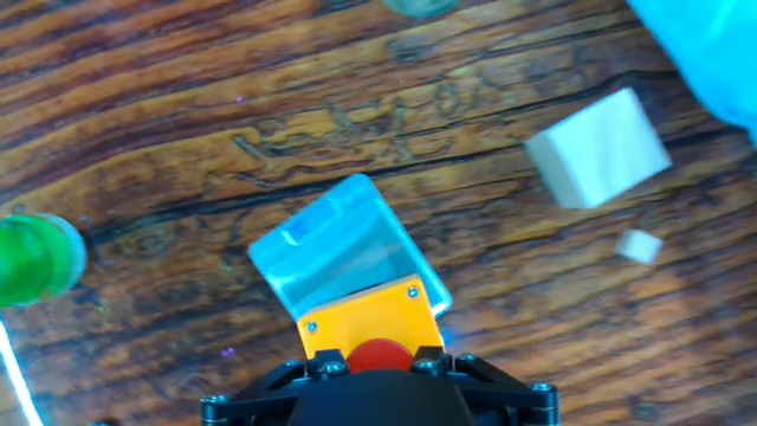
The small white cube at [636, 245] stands 2.1 cm high.
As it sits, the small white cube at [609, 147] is 6.2 cm tall.
